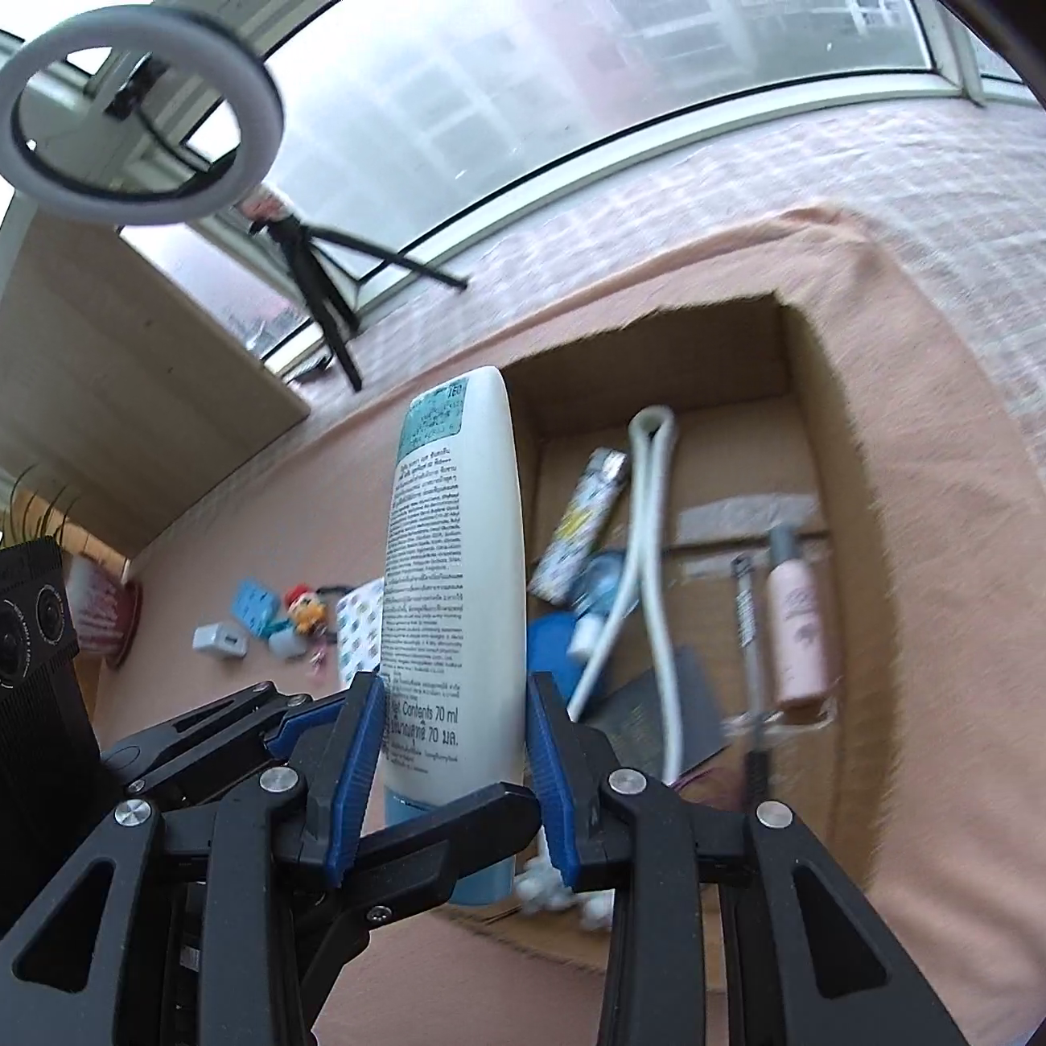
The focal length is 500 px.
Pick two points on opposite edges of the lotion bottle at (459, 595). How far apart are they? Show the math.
Actual size ≈ 3.2 cm
Edges: (383, 594), (524, 597)
Size in the image = √((524 - 383)² + (597 - 594)²) = 141 px
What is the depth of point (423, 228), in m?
0.45
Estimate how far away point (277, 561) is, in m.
0.41
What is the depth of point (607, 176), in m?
0.35
